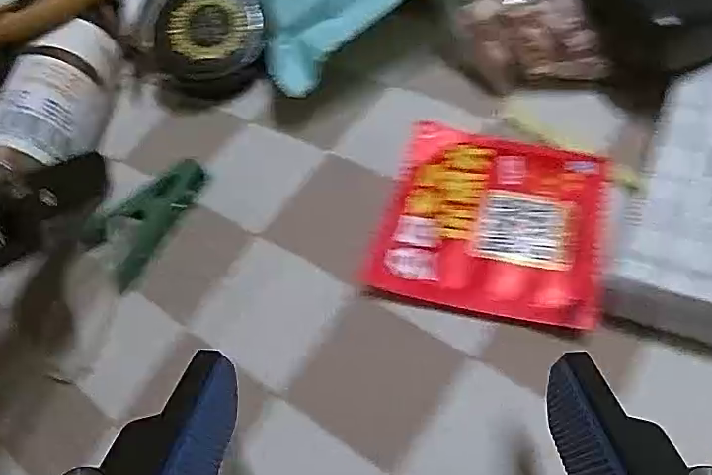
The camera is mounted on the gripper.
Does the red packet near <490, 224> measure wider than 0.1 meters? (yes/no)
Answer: no
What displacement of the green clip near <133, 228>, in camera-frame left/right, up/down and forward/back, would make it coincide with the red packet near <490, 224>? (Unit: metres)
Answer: 0.118 meters to the right, 0.002 meters up and 0.023 meters back
